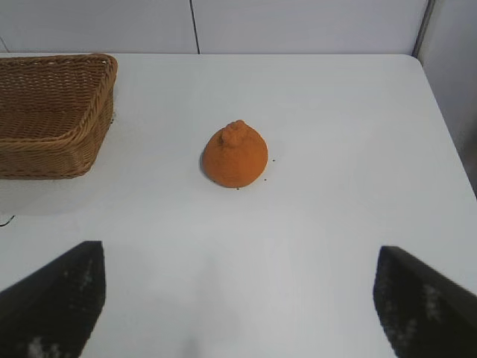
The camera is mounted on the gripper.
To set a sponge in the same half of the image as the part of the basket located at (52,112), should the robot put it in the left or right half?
Left
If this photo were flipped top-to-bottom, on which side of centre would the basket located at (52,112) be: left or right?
Left
